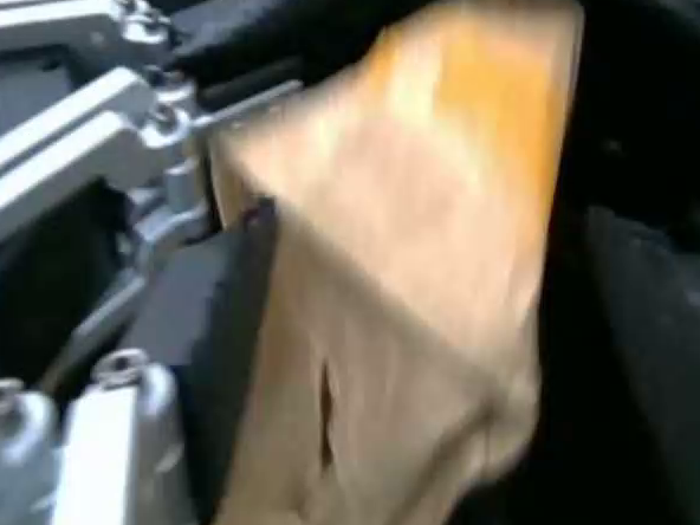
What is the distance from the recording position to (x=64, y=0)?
162 millimetres

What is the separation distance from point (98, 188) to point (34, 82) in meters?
0.033

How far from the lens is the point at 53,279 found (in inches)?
5.23

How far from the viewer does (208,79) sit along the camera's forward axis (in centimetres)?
15.7

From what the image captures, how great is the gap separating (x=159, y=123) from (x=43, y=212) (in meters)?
0.031

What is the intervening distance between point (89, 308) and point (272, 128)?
5.6cm

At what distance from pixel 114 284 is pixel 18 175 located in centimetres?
3.2

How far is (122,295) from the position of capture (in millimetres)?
148

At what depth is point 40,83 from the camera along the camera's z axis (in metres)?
0.150

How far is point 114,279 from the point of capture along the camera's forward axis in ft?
0.487

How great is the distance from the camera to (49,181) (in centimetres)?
12.5

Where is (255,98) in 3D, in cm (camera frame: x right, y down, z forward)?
(-2.5, -3.3, 15.5)

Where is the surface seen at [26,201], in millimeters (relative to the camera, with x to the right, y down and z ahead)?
(-66, -10, 122)

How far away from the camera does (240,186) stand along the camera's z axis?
0.148m

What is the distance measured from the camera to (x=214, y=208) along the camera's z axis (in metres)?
0.157

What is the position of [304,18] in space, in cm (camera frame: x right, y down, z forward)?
(-1.2, -4.8, 15.1)
